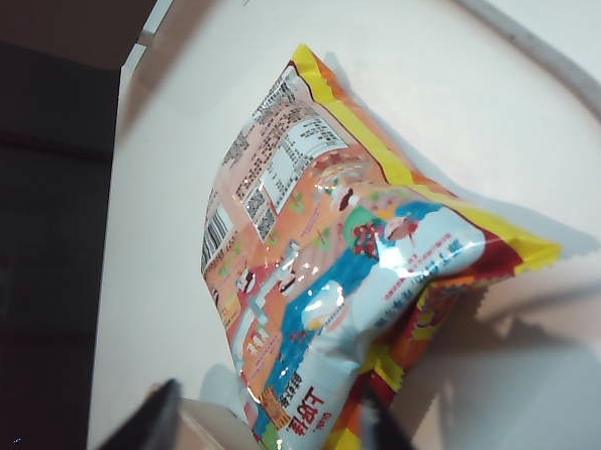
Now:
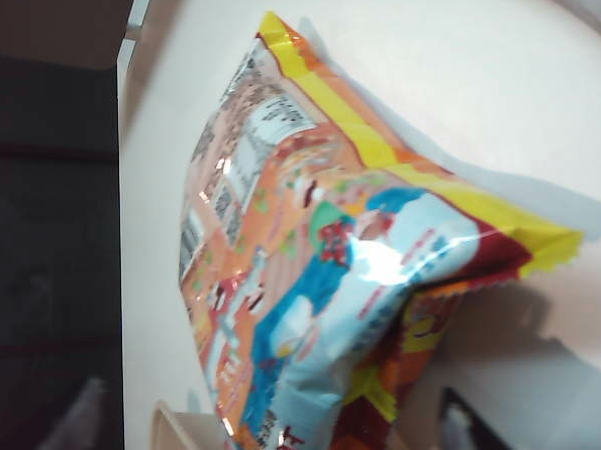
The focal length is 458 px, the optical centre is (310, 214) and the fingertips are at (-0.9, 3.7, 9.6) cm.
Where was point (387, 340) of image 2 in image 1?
[401, 321]
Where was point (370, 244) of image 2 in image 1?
[397, 242]
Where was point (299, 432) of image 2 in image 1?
[321, 392]
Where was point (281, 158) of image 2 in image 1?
[319, 169]
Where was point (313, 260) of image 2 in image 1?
[345, 253]
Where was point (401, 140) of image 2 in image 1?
[415, 166]
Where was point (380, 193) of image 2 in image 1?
[406, 203]
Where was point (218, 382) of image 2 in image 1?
[245, 353]
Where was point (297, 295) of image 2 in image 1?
[329, 279]
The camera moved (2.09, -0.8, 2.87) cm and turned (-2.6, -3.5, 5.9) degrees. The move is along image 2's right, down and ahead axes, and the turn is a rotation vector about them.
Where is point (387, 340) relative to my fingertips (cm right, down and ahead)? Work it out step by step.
Same point in image 1: (401, 321)
Lens distortion: small
With the camera's turn undone = (401, 321) rotated by (2.6, 3.5, -5.9) degrees = (439, 289)
Parallax in x = 439 - 387 = 52 px
Pixels from centre = 439 - 310 = 129 px
Depth = (focal length * move right - pixels from centre * move ahead) / parallax = (458 * 2.09 - 129 * 2.87) / 52 = (957.22 - 370.23) / 52 = 586.99 / 52 = 11.3 cm
Right of the camera = (x - centre x) * depth / focal length = (387 - 310) * 11.3 / 458 = 1.9 cm
Down from the camera = (y - centre y) * depth / focal length = (340 - 214) * 11.3 / 458 = 3.1 cm
Offset = (right, down, depth) - fingertips = (1.9, 3.1, 11.3) - (-0.9, 3.7, 9.6) = (2.8, -0.6, 1.7) cm
If I closed now, would that point be between the fingertips? no
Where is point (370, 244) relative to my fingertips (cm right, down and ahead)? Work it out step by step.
Same point in image 1: (397, 242)
Lens distortion: small
With the camera's turn undone = (397, 242) rotated by (2.6, 3.5, -5.9) degrees = (428, 211)
Parallax in x = 428 - 370 = 58 px
Pixels from centre = 428 - 310 = 118 px
Depth = (focal length * move right - pixels from centre * move ahead) / parallax = (458 * 2.09 - 118 * 2.87) / 58 = (957.22 - 338.66) / 58 = 618.56 / 58 = 10.7 cm
Right of the camera = (x - centre x) * depth / focal length = (370 - 310) * 10.7 / 458 = 1.4 cm
Down from the camera = (y - centre y) * depth / focal length = (244 - 214) * 10.7 / 458 = 0.7 cm
Offset = (right, down, depth) - fingertips = (1.4, 0.7, 10.7) - (-0.9, 3.7, 9.6) = (2.3, -3.0, 1.1) cm
If I closed now, would that point be between the fingertips? no
